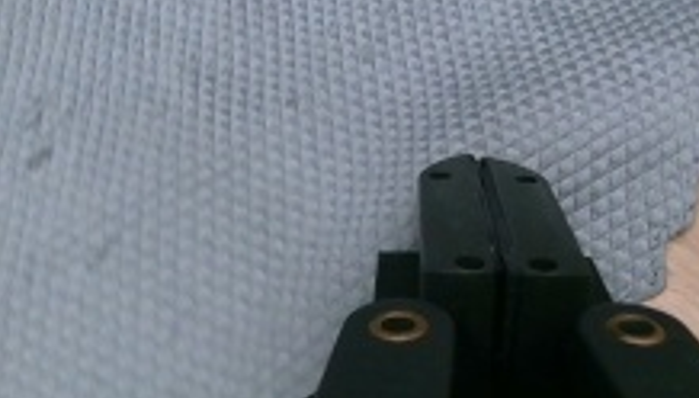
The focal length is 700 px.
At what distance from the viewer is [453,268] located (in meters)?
0.078

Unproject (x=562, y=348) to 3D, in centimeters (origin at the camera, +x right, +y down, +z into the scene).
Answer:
(2.4, 1.7, 7.5)

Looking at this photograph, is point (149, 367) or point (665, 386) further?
point (149, 367)

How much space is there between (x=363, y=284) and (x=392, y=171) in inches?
0.81

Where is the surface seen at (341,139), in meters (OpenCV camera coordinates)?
(-0.001, -0.010, 0.116)

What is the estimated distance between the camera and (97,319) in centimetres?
10.4

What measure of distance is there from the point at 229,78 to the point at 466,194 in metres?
0.055

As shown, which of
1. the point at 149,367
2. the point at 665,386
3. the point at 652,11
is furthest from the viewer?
the point at 652,11

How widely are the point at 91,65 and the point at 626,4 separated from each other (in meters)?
0.101

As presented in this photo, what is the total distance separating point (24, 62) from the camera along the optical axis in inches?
5.58

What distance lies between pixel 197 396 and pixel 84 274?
0.027 metres

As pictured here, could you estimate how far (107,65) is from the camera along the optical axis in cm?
13.6

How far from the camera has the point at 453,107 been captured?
11.5 cm

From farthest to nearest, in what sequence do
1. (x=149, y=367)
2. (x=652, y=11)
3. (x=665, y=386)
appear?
(x=652, y=11) > (x=149, y=367) > (x=665, y=386)

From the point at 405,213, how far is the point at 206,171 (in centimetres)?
3.4

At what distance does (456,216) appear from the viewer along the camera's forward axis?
0.088 m

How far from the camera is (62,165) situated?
122mm

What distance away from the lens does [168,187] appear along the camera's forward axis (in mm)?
114

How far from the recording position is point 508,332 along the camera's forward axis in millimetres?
78

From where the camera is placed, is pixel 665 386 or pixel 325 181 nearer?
pixel 665 386

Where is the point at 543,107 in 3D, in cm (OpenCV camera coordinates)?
(3.1, -1.5, 10.9)

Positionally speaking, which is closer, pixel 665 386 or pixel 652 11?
pixel 665 386

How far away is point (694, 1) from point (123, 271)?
110 mm
